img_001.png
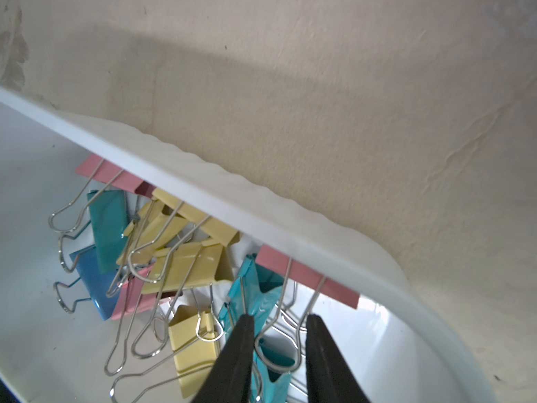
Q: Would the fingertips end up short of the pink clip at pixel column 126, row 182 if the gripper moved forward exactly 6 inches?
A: no
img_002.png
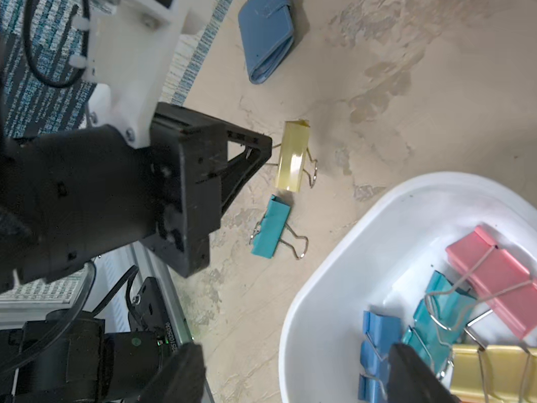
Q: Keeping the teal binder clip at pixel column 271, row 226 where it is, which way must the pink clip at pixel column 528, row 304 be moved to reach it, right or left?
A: left
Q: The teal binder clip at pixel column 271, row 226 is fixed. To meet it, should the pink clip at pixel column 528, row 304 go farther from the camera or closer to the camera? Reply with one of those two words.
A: farther
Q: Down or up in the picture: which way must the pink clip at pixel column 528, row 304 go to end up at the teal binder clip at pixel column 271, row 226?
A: up
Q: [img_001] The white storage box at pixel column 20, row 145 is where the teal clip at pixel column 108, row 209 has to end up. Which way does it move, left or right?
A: left
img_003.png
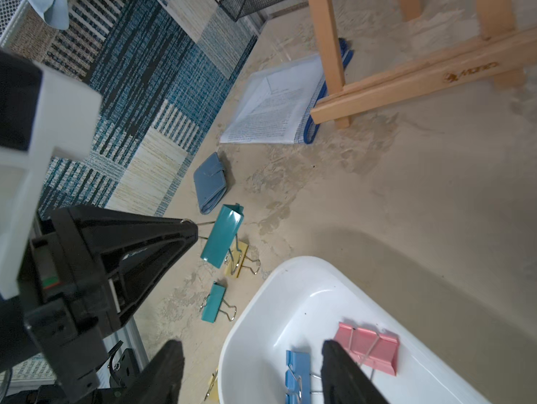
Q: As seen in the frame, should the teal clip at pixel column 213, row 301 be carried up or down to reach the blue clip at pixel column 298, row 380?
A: down
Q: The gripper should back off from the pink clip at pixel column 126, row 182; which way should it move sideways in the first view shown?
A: right
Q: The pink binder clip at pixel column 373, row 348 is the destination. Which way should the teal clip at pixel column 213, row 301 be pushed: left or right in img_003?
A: right
